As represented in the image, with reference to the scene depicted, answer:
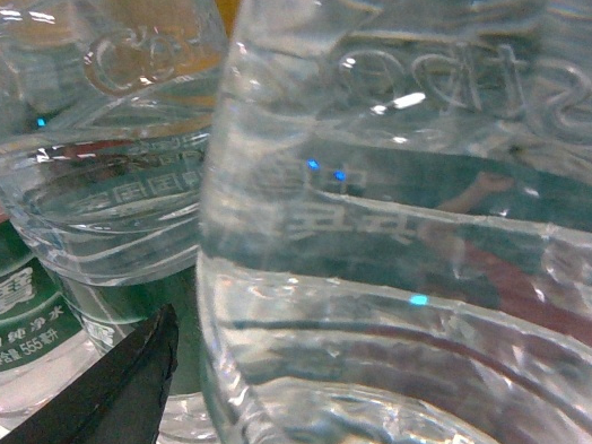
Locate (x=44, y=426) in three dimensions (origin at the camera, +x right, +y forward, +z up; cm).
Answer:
(-3.8, 7.1, -3.1)

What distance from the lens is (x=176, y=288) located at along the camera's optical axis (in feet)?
0.363

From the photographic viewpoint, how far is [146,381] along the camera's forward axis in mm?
87

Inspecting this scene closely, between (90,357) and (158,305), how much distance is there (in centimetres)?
7.1

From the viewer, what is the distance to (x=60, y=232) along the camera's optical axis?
0.108 metres

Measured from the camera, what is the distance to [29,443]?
0.223 ft

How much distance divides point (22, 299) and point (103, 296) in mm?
45

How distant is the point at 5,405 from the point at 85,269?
3.87 inches

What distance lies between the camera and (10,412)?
17.2 centimetres

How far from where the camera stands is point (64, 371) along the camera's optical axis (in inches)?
6.35

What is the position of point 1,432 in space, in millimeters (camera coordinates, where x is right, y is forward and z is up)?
(-122, 195, -88)

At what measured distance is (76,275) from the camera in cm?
10.7

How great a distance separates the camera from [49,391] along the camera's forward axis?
16.4 centimetres

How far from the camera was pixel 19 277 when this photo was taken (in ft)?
0.433

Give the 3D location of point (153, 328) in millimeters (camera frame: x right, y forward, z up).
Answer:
(-29, 93, -21)

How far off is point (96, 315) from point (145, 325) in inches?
1.12
